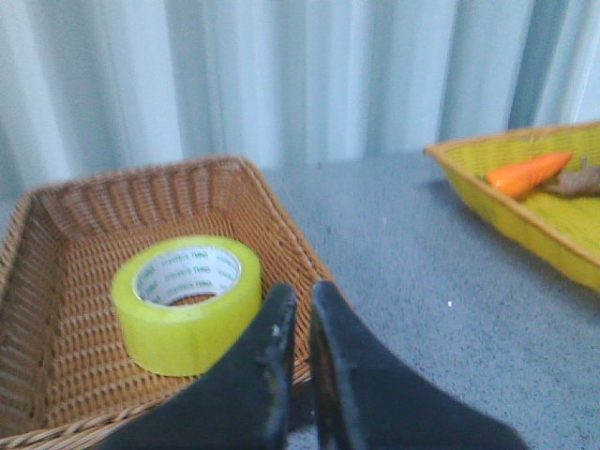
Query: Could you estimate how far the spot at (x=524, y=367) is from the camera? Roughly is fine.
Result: Approx. 35 cm
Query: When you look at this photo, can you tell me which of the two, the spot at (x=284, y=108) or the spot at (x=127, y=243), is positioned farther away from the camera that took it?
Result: The spot at (x=284, y=108)
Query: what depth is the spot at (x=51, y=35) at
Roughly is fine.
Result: Approx. 55 cm
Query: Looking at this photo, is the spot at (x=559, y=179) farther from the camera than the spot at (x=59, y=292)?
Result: Yes
